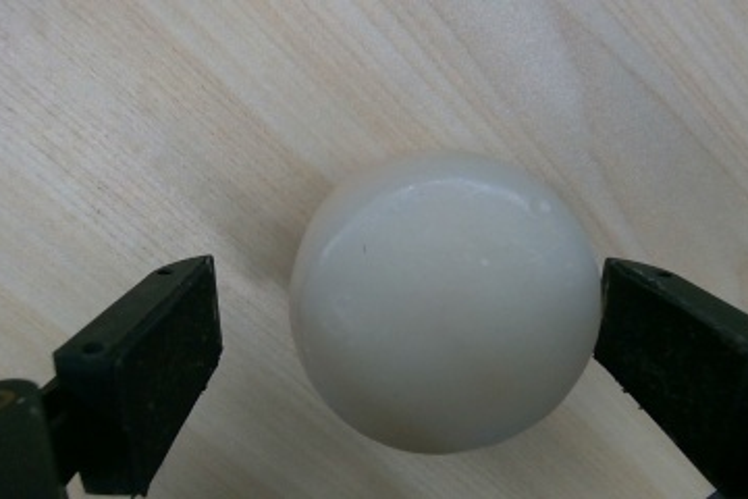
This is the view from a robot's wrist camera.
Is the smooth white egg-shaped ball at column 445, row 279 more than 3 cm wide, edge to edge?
yes
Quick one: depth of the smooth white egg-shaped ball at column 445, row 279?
7.8 cm
